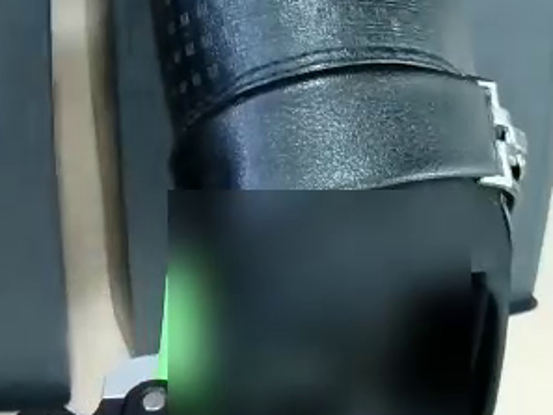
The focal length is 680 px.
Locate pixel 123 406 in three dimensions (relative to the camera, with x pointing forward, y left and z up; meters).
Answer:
(0.105, 0.024, -0.033)

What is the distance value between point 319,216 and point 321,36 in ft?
0.098

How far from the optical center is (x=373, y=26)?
0.110m

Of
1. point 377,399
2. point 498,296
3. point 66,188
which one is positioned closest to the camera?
point 377,399

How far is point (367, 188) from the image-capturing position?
10.4 centimetres

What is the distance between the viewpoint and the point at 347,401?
3.59 inches

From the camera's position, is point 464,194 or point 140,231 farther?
point 140,231

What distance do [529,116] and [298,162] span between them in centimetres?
23.6

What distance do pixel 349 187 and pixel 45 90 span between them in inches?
6.33

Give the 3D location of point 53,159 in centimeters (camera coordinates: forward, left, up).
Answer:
(24.0, 8.2, 1.7)

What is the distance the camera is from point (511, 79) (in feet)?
0.968

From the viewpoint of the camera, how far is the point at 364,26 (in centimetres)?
10.9

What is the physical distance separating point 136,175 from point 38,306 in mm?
67

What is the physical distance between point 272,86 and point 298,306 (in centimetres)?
3.5

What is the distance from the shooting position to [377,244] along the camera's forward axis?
10.2 centimetres

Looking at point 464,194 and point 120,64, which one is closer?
point 464,194

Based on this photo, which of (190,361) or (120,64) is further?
(120,64)

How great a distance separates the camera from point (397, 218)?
4.08 inches

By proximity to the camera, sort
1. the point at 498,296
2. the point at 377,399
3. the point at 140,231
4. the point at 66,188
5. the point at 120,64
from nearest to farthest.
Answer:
the point at 377,399
the point at 498,296
the point at 120,64
the point at 140,231
the point at 66,188

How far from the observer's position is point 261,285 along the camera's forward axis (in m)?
0.100

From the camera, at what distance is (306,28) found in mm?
108

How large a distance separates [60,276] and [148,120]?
0.237 feet

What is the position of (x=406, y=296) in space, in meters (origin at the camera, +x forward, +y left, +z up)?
(0.099, -0.019, -0.013)
